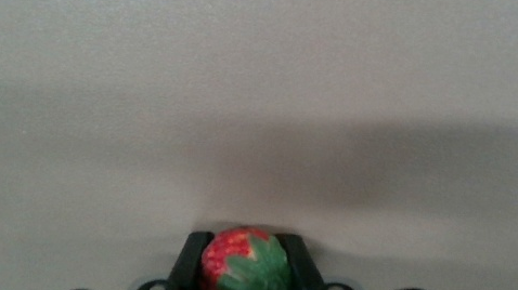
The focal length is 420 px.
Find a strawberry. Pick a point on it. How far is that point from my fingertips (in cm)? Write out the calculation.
Where the fingertips would meet: at (250, 259), depth ≈ 16.4 cm
Strawberry: at (245, 277), depth ≈ 13.0 cm
Ahead = object depth − fingertip depth = 13.0 − 16.4 = -3.4 cm
Right of the fingertips ≈ 0.1 cm
Down from the fingertips ≈ -0.7 cm
Straight-line distance = √(ahead² + right² + down²) = √((-3.4)² + 0.1² + (-0.7)²) = 3.5 cm
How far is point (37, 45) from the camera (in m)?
0.145
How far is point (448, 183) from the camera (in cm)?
14.3
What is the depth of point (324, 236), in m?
0.149
